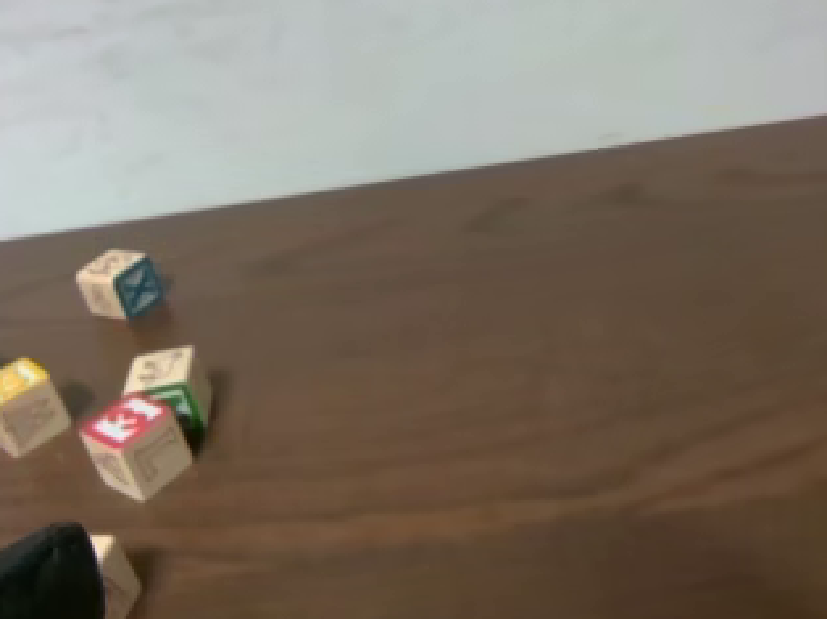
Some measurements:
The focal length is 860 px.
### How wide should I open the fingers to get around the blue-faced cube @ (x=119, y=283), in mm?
That'd be about 43 mm.

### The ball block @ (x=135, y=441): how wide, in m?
About 0.036 m across.

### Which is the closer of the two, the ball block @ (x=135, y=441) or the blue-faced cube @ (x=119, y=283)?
The ball block is closer.

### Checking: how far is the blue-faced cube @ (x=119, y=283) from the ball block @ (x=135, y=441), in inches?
I'd say 6.2 in.

